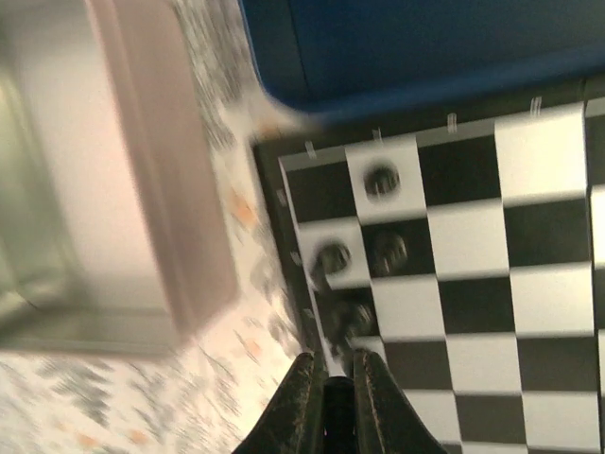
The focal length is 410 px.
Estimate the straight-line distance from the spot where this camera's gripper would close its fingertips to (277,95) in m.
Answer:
0.103

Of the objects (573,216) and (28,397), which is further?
(28,397)

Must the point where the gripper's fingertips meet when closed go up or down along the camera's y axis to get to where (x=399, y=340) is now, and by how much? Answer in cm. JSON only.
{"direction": "down", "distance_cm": 2.3}

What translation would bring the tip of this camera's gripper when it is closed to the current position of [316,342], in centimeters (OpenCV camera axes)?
(-0.1, 2.8, 12.6)

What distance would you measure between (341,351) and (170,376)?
0.143 metres

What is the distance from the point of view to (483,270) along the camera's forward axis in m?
0.177

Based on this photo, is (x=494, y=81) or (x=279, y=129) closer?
(x=494, y=81)

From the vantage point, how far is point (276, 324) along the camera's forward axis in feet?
0.812

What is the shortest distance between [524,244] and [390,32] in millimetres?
109

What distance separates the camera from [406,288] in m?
0.193

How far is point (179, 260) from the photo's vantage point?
0.201m

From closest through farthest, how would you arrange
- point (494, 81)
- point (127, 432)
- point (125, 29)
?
point (494, 81) → point (125, 29) → point (127, 432)

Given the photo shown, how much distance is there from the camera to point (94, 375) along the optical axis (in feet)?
1.057

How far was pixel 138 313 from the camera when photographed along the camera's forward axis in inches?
10.97

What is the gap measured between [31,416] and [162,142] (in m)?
0.316

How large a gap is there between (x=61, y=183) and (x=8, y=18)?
9.8 cm

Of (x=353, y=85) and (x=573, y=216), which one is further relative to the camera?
(x=353, y=85)

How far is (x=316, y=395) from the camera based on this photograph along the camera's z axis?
0.240 feet

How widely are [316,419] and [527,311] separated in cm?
14.4

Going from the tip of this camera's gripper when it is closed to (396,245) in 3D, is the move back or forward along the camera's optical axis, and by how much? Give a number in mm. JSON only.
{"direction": "forward", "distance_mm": 93}

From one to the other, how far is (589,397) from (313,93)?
0.627 ft

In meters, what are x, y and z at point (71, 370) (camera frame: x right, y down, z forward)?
(-0.180, 0.112, 0.330)

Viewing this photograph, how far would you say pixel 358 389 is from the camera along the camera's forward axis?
0.072 metres

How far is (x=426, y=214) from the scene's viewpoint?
7.04 inches

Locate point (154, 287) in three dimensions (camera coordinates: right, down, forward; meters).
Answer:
(-0.096, 0.039, 0.274)

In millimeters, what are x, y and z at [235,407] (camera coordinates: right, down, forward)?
(-45, 122, 280)

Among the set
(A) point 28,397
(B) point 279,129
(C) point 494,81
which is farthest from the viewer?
(A) point 28,397
